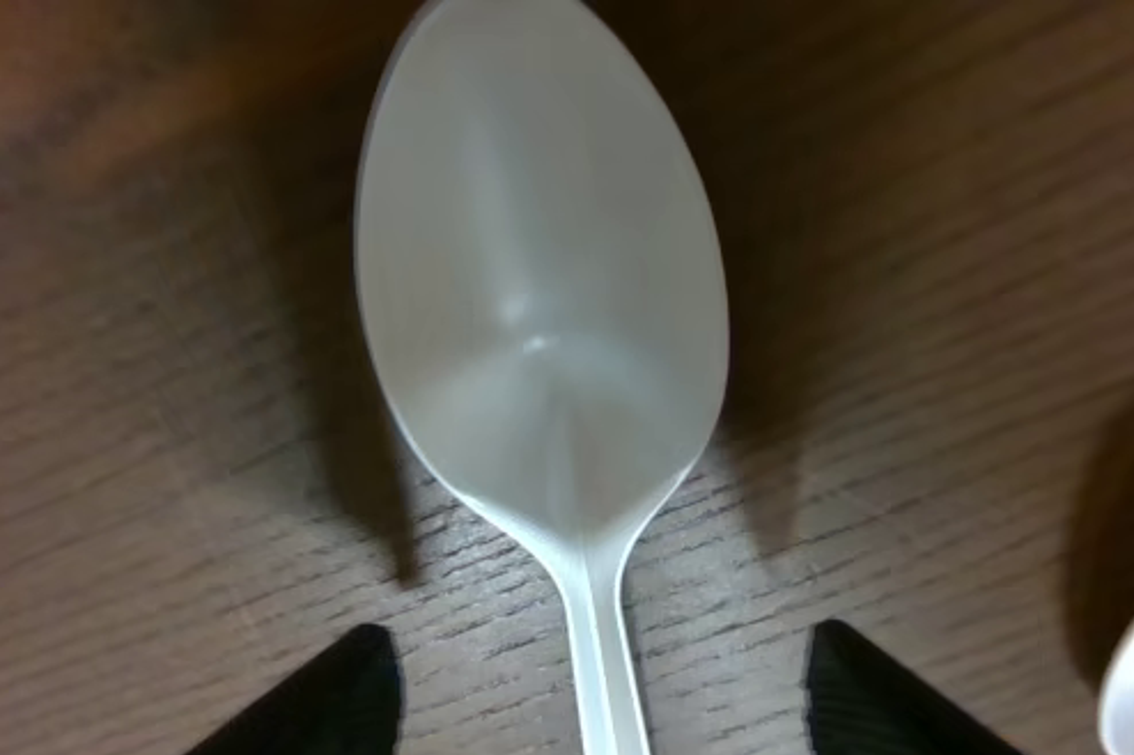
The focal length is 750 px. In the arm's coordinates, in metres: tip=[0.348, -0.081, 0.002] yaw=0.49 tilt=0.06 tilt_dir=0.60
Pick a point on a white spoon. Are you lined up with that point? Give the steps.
White spoon: at (542, 274)
Spot straight below the gripper: (584, 623)
Offset right in the image ≈ -0.004 m
Offset up in the image ≈ 0.051 m
Image right, in the arm's axes = (cos(yaw), sin(yaw)) = (cos(0.49), sin(0.49)) = (0.882, 0.471)
Image up, in the arm's axes = (-sin(yaw), cos(yaw)) = (-0.471, 0.882)
Move = offset right × image right + offset up × image up = -0.004 × (0.882, 0.471) + 0.051 × (-0.471, 0.882) = (-0.028, 0.043) m
New position = tip + move = (0.348, -0.081) + (-0.028, 0.043) = (0.320, -0.038) m
Length of the move = √((-0.028)² + 0.043²) = 0.051 m
Lined up (within 0.02 m)? 0.051 ≥ 0.02, so no
